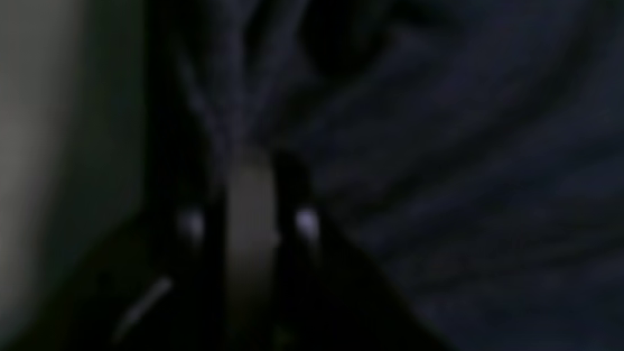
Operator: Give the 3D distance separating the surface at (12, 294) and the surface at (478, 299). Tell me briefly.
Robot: The distance from the surface at (12, 294) to the surface at (478, 299) is 110 millimeters.
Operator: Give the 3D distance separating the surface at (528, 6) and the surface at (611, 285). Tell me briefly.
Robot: The distance from the surface at (528, 6) to the surface at (611, 285) is 80 millimeters.
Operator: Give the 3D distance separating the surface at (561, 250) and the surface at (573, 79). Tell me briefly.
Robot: The distance from the surface at (561, 250) to the surface at (573, 79) is 48 millimeters.
